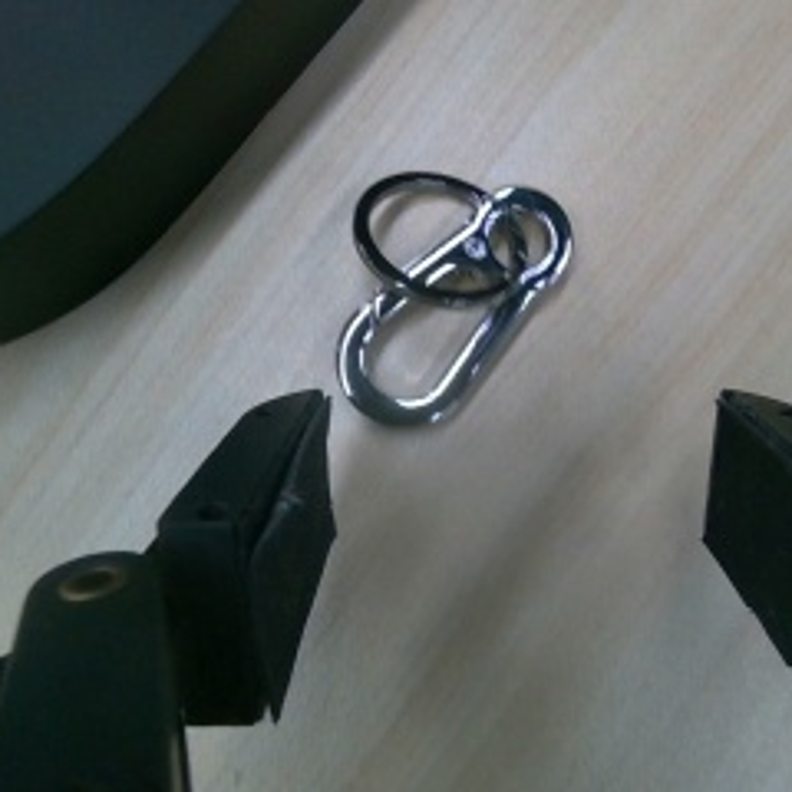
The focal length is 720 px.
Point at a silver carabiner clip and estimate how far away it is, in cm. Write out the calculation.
Location: (513, 282)
Edge pixels: (439, 416), (468, 187)
Size in the image = sqrt((468 - 439)**2 + (416 - 187)**2) = 231 px
Physical size ~ 4.2 cm
Depth = focal length * physical size / size in the image = 720 * 4.2 / 231 = 13.1 cm
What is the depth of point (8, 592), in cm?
12.1
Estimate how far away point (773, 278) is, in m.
0.13
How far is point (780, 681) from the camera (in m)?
0.12
